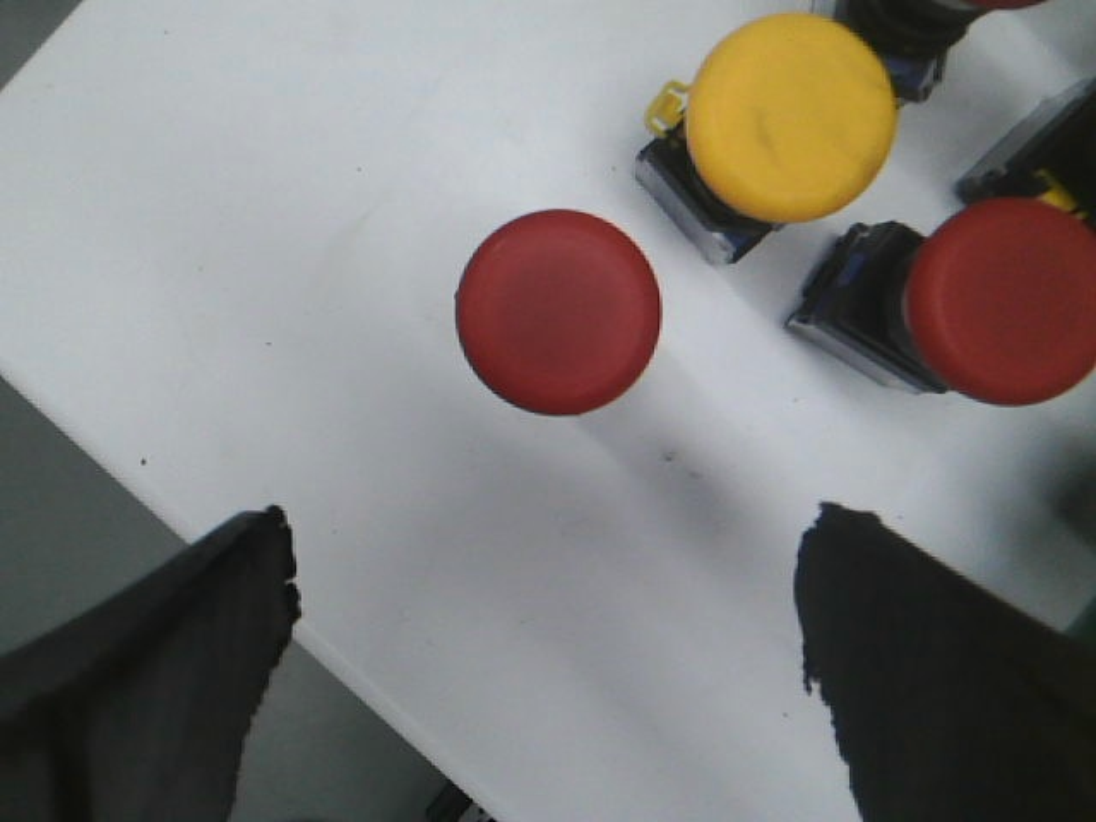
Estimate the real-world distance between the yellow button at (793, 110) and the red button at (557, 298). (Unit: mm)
55 mm
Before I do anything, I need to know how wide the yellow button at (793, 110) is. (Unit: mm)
38 mm
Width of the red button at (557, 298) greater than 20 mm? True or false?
true
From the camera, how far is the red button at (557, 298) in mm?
154 mm
